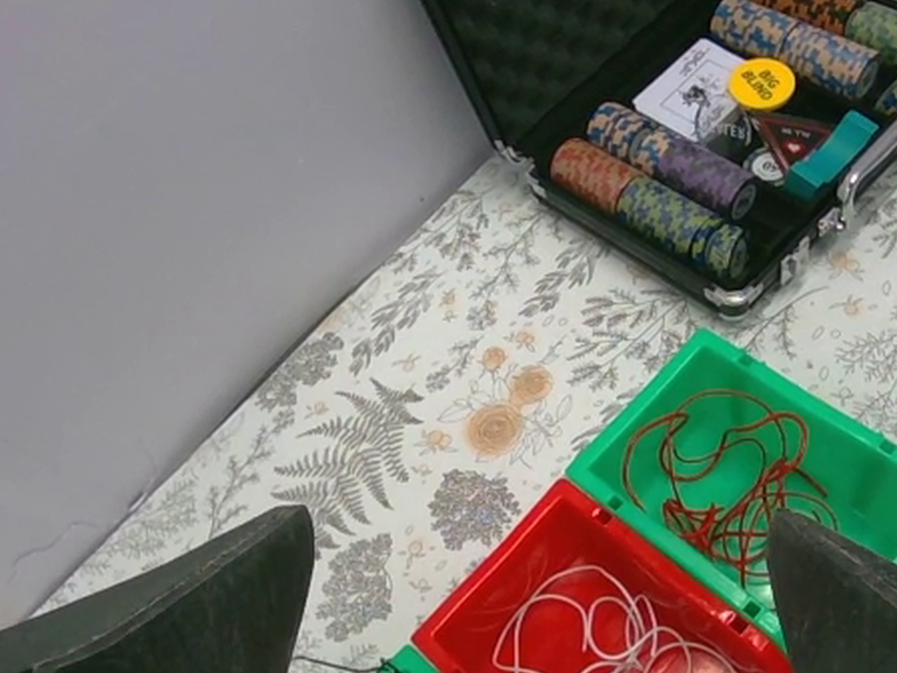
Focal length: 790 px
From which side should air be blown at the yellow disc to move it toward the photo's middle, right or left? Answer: right
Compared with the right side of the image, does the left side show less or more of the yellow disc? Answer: less
